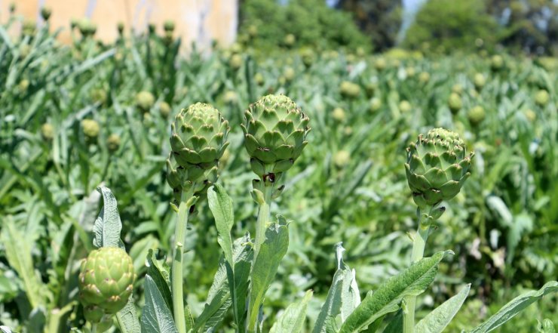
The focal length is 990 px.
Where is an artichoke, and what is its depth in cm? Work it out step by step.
Position in the image: (196, 148)
Endpoints: (179, 197), (207, 104)
Span in the image = sqrt((207 - 179)^2 + (197 - 104)^2) = 97 px
Actual span ≈ 12.6 cm
Distance = focal length * actual span / span in the image = 990 * 12.6 / 97 = 128.6 cm
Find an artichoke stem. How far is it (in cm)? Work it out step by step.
Position in the image: (262, 219)
Endpoints: (255, 260), (269, 186)
Span in the image = sqrt((269 - 255)^2 + (260 - 186)^2) = 75 px
Actual span ≈ 10.0 cm
Distance = focal length * actual span / span in the image = 990 * 10.0 / 75 = 132.0 cm
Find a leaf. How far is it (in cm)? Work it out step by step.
Position in the image: (266, 268)
Endpoints: (248, 330), (280, 224)
Span in the image = sqrt((280 - 248)^2 + (330 - 224)^2) = 111 px
Actual span ≈ 14.5 cm
Distance = focal length * actual span / span in the image = 990 * 14.5 / 111 = 129.3 cm
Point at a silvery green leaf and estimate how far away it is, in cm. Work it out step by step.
Position in the image: (108, 222)
Endpoints: (107, 187), (108, 245)
Span in the image = sqrt((108 - 107)^2 + (245 - 187)^2) = 58 px
Actual span ≈ 7.8 cm
Distance = focal length * actual span / span in the image = 990 * 7.8 / 58 = 133.1 cm
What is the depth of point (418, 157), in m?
1.297
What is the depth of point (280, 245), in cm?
128.2
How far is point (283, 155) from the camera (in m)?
1.287
